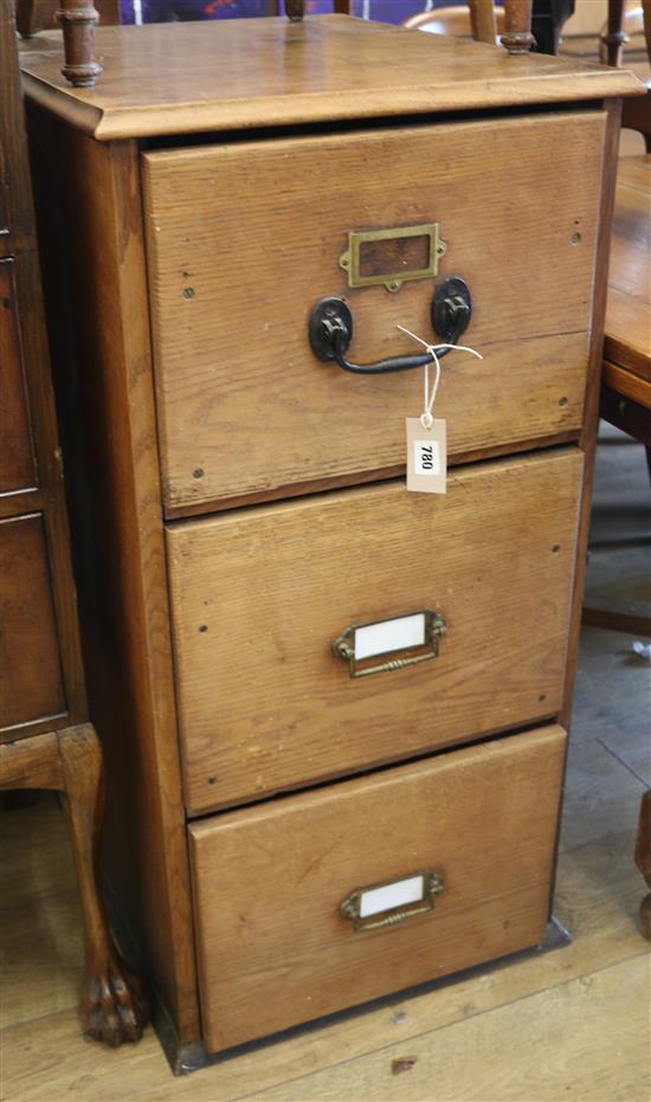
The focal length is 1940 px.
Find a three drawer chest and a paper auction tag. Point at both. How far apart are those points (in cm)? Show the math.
Three drawer chest: at (292, 506), depth: about 155.2 cm
Paper auction tag: at (426, 456), depth: about 156.9 cm
Difference in the image plane: about 11.5 cm
Depth difference = 156.9 - 155.2 = 1.7 cm
Total distance = sqrt(difference in the image plane^2 + depth difference^2) = sqrt(11.5^2 + 1.7^2) = 11.6 cm
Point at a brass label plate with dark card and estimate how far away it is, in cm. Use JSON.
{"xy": [392, 256], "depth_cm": 148.7}
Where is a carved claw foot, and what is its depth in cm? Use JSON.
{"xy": [113, 1005], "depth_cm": 178.4}
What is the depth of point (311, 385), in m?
1.50
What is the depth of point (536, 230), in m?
1.53
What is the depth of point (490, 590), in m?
1.67
